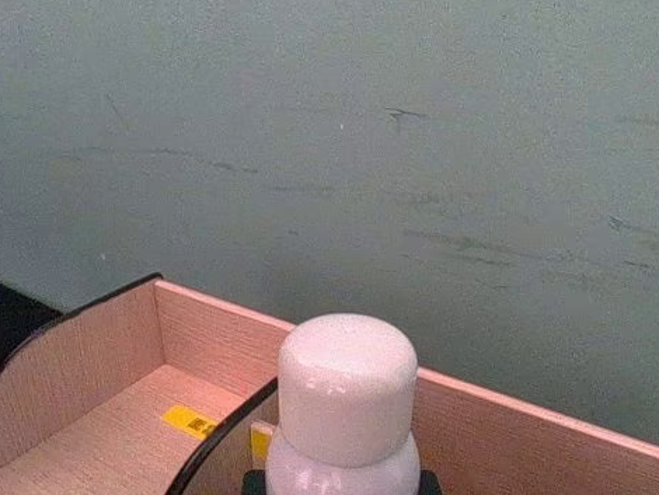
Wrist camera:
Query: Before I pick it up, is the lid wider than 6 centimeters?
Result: No.
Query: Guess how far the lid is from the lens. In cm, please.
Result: 12.0 centimeters.
